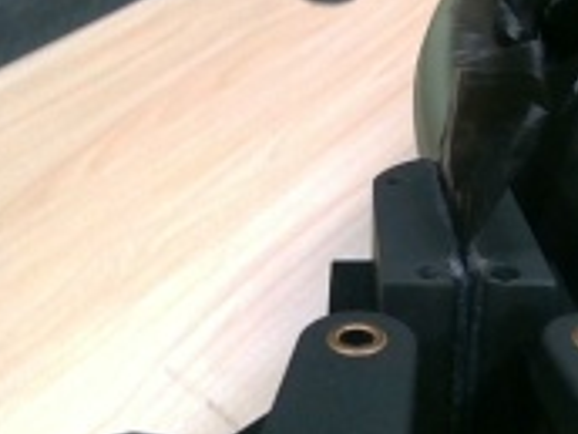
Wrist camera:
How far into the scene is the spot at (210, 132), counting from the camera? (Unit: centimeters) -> 43.3 cm.
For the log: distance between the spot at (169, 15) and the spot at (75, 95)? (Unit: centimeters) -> 9.9 cm.
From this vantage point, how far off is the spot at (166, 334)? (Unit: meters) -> 0.345 m.
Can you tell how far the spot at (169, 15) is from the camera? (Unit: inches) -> 20.2 in.
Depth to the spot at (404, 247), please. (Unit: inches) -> 3.4 in.
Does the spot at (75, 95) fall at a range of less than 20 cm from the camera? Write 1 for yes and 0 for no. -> 0
